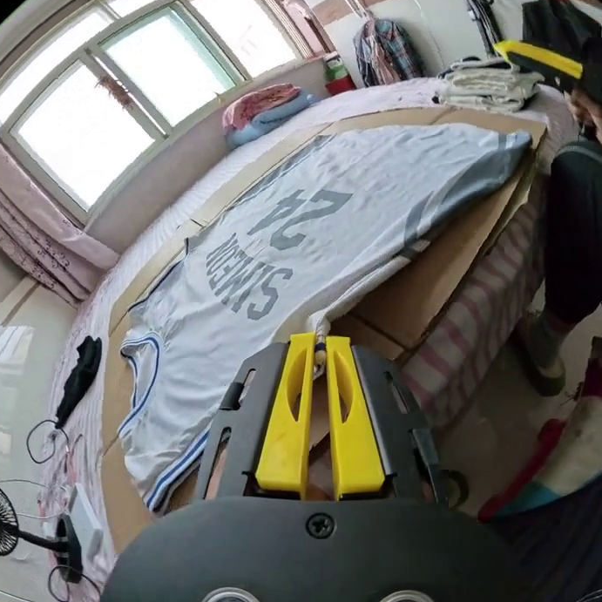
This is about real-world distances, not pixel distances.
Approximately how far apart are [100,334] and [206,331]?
4.033 feet

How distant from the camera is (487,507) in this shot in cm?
53.0

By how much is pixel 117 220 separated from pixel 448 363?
11.323 ft

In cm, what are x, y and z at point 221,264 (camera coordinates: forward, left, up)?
(71.4, 23.6, 11.3)

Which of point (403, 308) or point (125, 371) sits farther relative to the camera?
point (125, 371)

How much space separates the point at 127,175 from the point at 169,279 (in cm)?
278.7

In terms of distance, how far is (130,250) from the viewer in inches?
92.55

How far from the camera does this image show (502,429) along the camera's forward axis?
73.9 cm

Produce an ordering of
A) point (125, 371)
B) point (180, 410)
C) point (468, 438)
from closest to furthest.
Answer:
1. point (180, 410)
2. point (125, 371)
3. point (468, 438)

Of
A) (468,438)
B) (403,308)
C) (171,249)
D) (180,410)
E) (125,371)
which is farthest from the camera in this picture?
(171,249)

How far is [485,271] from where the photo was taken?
35.4cm

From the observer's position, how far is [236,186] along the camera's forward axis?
125.6 centimetres

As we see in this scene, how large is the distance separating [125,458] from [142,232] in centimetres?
301.6

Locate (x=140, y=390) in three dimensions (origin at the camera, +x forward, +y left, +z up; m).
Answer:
(0.526, 0.418, -0.216)

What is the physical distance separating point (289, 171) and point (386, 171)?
1.622 ft

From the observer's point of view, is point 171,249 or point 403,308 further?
point 171,249

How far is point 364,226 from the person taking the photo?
1.602 feet

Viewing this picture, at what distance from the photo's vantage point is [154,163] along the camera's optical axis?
248.0 cm

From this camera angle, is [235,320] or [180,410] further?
[235,320]

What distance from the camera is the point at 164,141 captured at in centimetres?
262.5

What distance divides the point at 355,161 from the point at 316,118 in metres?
1.52

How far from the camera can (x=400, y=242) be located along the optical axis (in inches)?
15.55

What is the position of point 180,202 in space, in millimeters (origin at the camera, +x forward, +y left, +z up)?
(2272, 1222, 1032)
